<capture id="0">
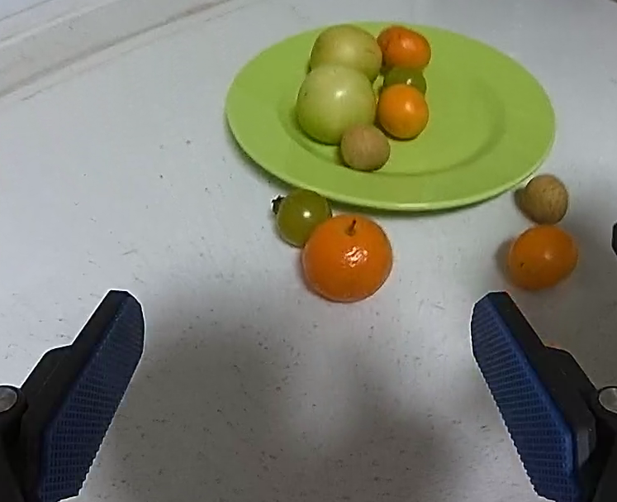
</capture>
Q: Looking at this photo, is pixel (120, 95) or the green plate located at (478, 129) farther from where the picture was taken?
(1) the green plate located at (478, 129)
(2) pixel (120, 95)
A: (2) pixel (120, 95)
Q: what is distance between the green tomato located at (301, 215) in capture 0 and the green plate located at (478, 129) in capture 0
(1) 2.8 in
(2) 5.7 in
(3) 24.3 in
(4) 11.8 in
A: (2) 5.7 in
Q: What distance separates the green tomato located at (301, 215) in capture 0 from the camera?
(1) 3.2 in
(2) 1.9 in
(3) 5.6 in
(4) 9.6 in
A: (4) 9.6 in
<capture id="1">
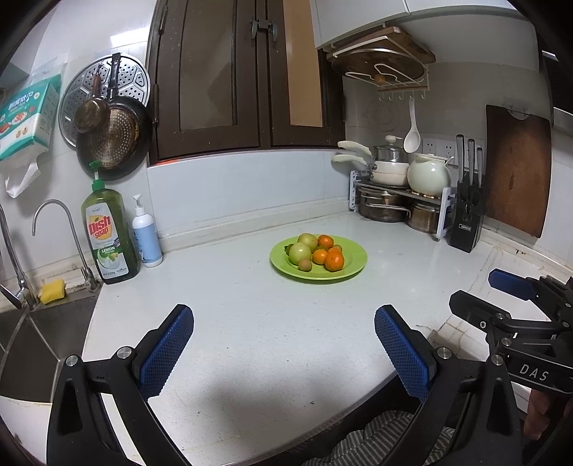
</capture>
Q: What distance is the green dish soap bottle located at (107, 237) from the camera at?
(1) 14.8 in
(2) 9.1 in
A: (1) 14.8 in
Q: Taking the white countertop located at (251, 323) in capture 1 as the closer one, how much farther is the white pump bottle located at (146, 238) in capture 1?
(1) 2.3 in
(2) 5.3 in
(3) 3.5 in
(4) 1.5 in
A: (2) 5.3 in
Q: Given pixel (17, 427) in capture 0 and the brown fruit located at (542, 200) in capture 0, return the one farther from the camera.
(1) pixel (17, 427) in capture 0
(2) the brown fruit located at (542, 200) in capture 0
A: (2) the brown fruit located at (542, 200) in capture 0
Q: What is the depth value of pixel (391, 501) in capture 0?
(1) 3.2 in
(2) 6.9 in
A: (2) 6.9 in
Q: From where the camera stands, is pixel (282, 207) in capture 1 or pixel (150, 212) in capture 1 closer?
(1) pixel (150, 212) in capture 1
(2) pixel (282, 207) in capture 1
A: (1) pixel (150, 212) in capture 1
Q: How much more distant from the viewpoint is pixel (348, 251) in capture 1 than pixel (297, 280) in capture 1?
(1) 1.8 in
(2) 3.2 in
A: (2) 3.2 in
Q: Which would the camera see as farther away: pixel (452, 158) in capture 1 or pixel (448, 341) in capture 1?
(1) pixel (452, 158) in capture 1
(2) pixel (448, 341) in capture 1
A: (1) pixel (452, 158) in capture 1
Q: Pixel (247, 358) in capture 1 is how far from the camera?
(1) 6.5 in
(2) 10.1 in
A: (2) 10.1 in
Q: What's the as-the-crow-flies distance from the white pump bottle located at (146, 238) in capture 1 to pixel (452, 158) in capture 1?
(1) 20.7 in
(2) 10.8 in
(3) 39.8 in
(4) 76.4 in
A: (3) 39.8 in
